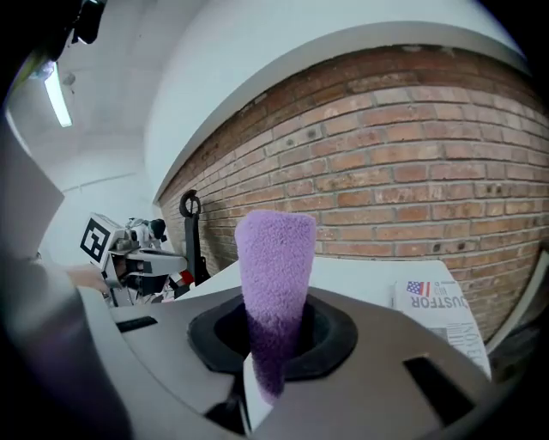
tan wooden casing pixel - Not in this picture
estimated depth of pixel (346, 265) - 15.6 in
pixel (251, 167) depth from viewpoint - 22.5 in
